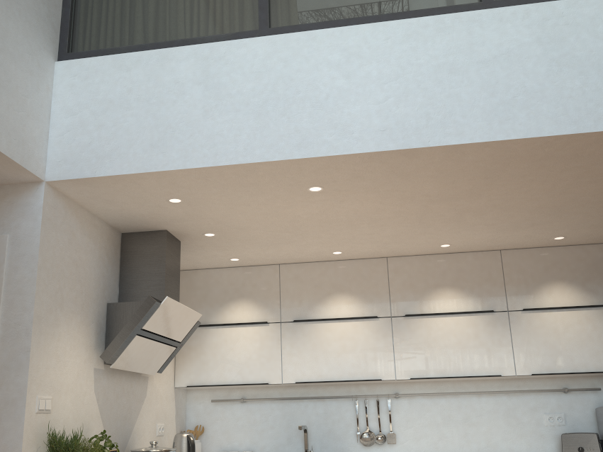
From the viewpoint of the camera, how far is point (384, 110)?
3055mm

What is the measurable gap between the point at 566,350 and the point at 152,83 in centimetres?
342

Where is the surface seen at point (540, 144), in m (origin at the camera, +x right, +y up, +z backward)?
(1.12, 0.38, -2.99)

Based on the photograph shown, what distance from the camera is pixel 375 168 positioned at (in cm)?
321

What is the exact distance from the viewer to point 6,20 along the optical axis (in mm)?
2971

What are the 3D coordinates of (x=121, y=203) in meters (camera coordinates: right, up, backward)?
(-1.03, 0.13, -3.57)

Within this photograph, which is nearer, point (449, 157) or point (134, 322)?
point (449, 157)

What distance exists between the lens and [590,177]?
343 cm

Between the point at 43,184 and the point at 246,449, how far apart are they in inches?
112

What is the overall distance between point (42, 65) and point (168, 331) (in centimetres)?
178

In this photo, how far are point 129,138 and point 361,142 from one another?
3.89ft

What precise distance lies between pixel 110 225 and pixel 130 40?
3.85 ft

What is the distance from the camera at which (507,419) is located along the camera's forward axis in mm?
4799

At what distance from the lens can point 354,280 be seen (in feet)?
16.2

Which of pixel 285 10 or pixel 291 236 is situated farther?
pixel 291 236

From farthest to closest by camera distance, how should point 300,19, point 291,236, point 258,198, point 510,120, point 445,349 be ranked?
1. point 445,349
2. point 291,236
3. point 258,198
4. point 300,19
5. point 510,120

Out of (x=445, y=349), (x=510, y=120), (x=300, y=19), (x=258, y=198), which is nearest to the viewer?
(x=510, y=120)

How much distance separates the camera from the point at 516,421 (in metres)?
4.79

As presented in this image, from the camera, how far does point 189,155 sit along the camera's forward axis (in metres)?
3.13

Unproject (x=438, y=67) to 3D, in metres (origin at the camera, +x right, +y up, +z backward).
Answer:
(0.66, 0.77, -3.08)

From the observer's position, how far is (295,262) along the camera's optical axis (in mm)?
5042

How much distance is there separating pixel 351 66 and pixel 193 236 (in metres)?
1.70

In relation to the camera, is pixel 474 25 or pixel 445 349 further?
pixel 445 349
